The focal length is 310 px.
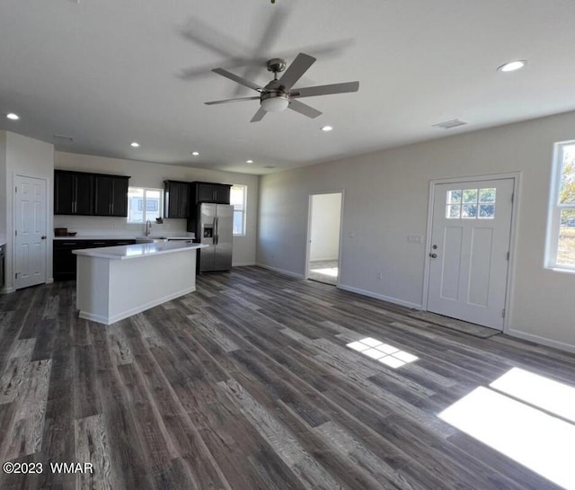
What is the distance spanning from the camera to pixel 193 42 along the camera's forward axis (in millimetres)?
2373

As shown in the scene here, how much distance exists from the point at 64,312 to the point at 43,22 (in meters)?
3.50

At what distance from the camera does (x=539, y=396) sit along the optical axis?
8.50 feet

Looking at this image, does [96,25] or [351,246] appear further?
[351,246]

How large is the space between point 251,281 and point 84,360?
414 cm

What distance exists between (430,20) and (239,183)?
728 cm

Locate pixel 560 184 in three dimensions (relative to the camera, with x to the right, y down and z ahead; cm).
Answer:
(323, -71, 368)

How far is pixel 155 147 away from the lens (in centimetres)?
587

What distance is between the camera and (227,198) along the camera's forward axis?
324 inches

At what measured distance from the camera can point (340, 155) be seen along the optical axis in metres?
6.21

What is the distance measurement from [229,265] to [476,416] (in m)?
6.65

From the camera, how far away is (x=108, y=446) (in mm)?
1847

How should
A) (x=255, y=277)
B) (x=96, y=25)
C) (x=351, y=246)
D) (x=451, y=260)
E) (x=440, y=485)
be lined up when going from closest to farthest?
(x=440, y=485), (x=96, y=25), (x=451, y=260), (x=351, y=246), (x=255, y=277)

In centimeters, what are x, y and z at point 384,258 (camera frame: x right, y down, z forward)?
(177, 24, 562)

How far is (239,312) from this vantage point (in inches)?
182

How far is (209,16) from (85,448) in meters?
2.81

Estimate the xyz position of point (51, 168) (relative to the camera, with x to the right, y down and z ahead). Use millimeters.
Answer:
(-4455, -1443, 5859)

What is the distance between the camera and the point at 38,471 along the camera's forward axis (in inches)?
64.8

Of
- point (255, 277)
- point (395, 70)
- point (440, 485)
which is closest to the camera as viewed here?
point (440, 485)

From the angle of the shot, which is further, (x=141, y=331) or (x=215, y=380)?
(x=141, y=331)

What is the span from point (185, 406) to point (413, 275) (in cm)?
412

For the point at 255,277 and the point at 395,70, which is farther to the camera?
the point at 255,277

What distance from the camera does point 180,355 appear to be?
10.2 feet
